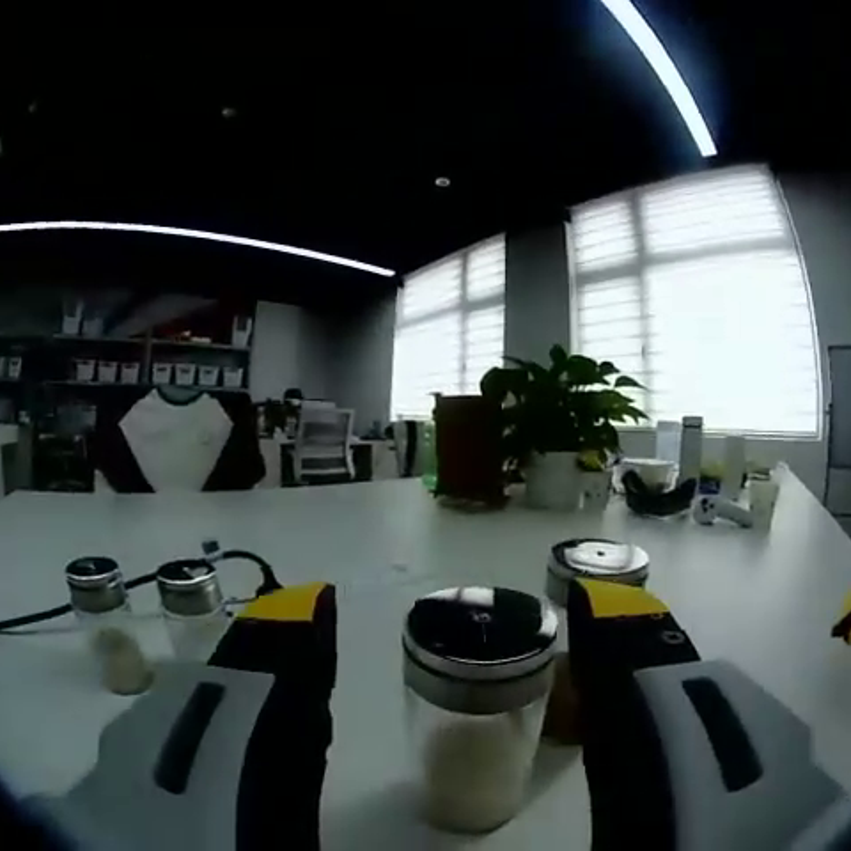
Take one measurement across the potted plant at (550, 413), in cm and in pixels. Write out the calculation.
Actual span ≈ 30.6 cm
Edge pixels: (509, 467), (592, 361)
Apparent span = √((592 − 509)² + (467 − 361)²) = 135 px
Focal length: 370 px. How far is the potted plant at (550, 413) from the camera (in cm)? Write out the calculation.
Distance from the camera = focal length × actual span ÷ apparent span = 370 × 30.6 ÷ 135 = 83.9 cm
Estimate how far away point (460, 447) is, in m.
0.93
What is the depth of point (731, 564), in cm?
39.0
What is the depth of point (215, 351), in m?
4.03
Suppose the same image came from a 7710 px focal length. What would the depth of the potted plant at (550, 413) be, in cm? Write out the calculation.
Distance from the camera = focal length × actual span ÷ apparent span = 7710 × 30.6 ÷ 135 = 1747.6 cm
